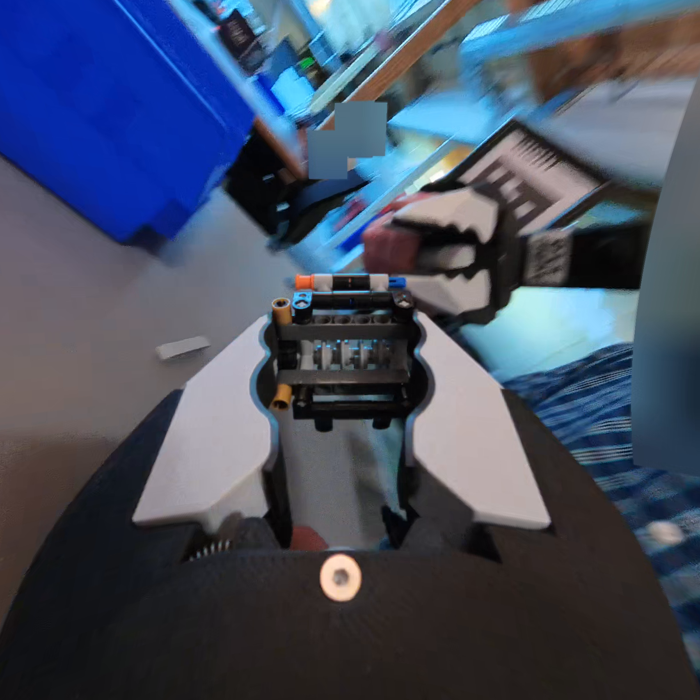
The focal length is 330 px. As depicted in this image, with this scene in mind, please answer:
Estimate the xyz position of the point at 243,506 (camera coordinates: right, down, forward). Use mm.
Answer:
(-22, 32, 66)

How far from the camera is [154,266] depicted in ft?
0.73

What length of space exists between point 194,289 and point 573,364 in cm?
38.6

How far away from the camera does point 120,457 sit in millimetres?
71

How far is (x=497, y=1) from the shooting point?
3362 mm

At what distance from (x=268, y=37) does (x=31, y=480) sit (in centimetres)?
538.3

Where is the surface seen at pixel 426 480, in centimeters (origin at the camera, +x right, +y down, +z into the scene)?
(1.6, 2.7, 6.8)

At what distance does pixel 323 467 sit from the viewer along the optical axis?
249 mm

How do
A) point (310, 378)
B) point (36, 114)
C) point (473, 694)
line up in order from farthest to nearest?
point (36, 114) > point (310, 378) > point (473, 694)

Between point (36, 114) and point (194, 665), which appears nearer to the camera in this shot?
point (194, 665)

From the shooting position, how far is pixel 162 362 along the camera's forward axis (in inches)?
7.13

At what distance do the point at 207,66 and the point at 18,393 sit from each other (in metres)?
0.33

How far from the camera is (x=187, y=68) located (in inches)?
11.82

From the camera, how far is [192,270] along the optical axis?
0.856 feet

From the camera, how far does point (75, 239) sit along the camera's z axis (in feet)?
0.59

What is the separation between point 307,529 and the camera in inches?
7.70

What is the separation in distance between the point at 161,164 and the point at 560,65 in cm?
459.3

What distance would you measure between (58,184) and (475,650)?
26.2cm

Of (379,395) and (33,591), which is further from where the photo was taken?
(379,395)

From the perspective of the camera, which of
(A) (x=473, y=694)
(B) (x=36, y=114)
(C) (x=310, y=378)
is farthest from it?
(B) (x=36, y=114)

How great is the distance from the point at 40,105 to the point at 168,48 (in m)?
0.20

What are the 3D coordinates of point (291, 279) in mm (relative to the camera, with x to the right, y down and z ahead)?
(-82, -96, 452)

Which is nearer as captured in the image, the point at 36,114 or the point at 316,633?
the point at 316,633
